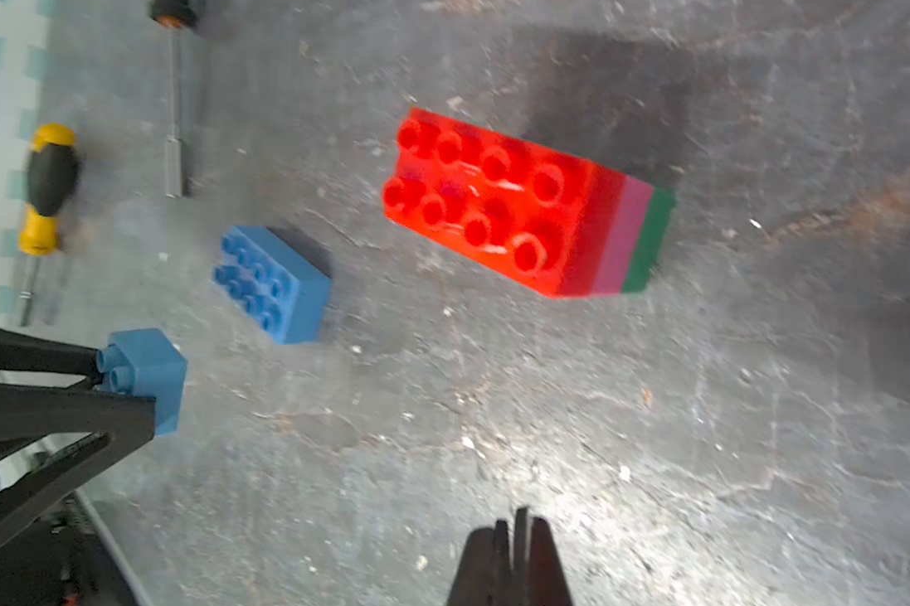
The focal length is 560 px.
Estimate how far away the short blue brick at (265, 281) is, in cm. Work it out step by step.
True span ≈ 6.4 cm
Edge pixels: (221, 245), (319, 324)
Apparent span = √((319 − 221)² + (324 − 245)²) = 126 px
Distance = focal length × true span / apparent span = 560 × 6.4 / 126 = 28.4 cm
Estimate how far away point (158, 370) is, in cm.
22.6
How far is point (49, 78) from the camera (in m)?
0.52
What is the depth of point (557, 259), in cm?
13.2
